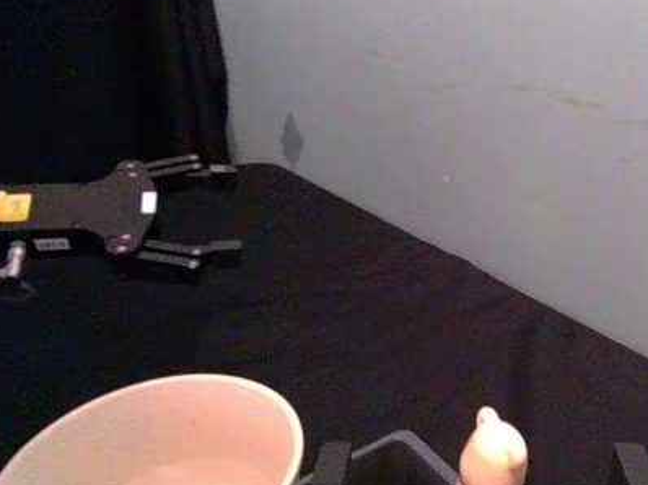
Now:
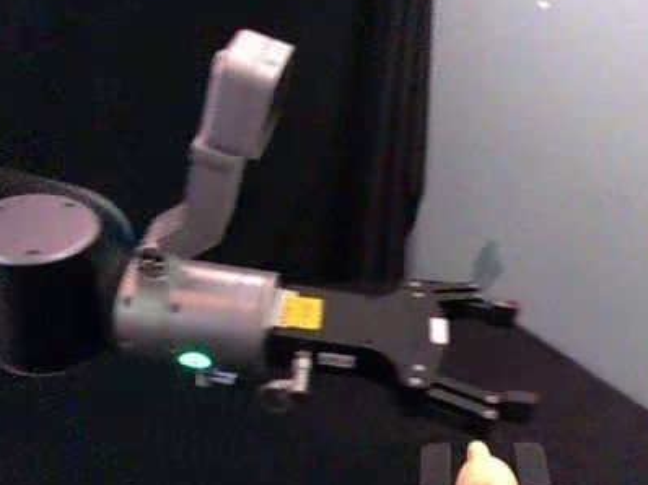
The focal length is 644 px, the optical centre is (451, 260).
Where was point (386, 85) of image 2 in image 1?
out of view
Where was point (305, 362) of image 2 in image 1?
[18, 250]
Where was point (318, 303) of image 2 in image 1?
[26, 197]
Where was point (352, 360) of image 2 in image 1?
[66, 241]
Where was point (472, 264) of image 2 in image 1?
[281, 139]
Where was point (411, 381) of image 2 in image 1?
[118, 249]
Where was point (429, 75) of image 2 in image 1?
out of view
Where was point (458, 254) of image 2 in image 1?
[267, 133]
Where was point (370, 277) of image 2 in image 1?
hidden
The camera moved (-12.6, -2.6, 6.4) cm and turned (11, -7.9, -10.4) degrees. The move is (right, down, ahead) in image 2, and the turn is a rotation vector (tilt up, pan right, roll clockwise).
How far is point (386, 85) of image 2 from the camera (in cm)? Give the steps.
Match in image 1: out of view, so can't triangulate
Depth by eye ≈ 94.6 cm
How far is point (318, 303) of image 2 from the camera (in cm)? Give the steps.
Match in image 1: (26, 197)
Lens distortion: small
Corrected for the turn = (26, 197) rotated by (-11, 7.9, 10.4) degrees = (152, 259)
Shift in x = 152 - 318 = -166 px
Pixels from centre = 152 - 451 = -299 px
Depth = (focal length × move right - pixels from centre × move ahead) / shift = (644 × (-12.6) - (-299) × 6.4) / (-166) = (-8114.4 - (-1913.6)) / (-166) = -6200.8 / (-166) = 37.4 cm
